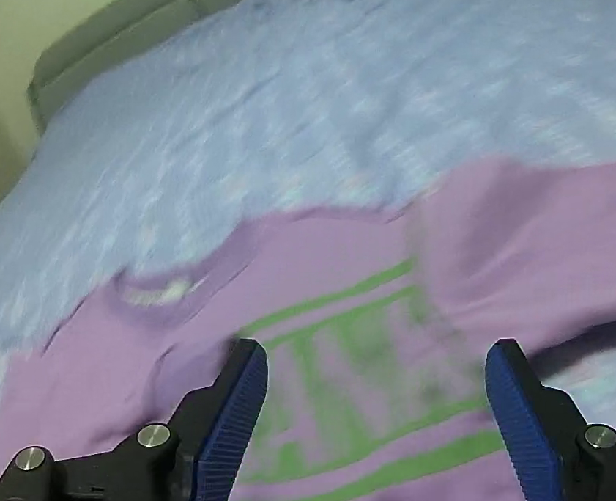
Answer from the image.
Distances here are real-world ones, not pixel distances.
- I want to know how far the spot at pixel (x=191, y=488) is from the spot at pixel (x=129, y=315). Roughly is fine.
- 30 cm
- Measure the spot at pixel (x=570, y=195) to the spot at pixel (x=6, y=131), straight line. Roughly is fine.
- 259 cm
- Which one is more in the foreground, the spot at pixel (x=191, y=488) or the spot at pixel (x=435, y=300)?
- the spot at pixel (x=191, y=488)
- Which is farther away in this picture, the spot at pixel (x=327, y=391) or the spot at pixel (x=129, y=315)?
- the spot at pixel (x=129, y=315)
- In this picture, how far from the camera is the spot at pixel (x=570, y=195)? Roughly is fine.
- 24 cm
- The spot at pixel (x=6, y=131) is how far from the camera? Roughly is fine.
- 200 cm
